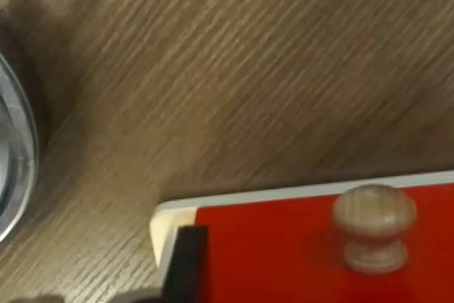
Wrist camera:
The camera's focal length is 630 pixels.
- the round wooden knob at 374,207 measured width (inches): 0.7
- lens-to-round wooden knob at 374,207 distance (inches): 7.1
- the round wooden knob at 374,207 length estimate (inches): 1.0
